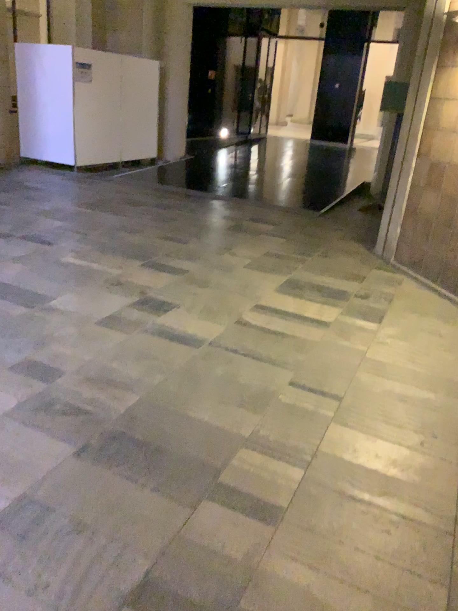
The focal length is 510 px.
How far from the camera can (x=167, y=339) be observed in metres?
3.23

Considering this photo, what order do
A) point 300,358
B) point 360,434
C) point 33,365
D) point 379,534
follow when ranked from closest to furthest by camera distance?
1. point 379,534
2. point 360,434
3. point 33,365
4. point 300,358

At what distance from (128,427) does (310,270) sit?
112 inches

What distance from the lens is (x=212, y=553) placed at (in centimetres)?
174

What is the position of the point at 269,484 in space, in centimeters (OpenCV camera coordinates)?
(17, 76, 208)

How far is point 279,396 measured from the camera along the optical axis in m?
2.71

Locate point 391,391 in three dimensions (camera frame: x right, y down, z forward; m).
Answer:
(0.92, 0.52, 2.86)

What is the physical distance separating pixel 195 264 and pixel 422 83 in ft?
8.44

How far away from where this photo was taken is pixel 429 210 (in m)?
4.59

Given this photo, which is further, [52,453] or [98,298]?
[98,298]

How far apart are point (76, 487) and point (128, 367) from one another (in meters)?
0.95

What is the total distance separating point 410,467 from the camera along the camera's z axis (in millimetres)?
2256

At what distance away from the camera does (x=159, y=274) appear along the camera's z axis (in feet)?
14.2

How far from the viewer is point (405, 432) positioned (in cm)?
250

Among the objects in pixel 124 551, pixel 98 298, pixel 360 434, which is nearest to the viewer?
pixel 124 551

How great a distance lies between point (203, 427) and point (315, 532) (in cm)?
73

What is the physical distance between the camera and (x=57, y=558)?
1676mm

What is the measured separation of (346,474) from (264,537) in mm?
512

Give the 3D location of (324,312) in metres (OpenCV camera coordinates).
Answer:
(0.73, 0.11, 3.86)

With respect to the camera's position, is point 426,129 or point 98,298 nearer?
point 98,298

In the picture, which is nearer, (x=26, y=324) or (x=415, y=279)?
(x=26, y=324)

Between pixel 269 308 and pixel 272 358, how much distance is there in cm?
81

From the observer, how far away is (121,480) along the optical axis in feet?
6.66
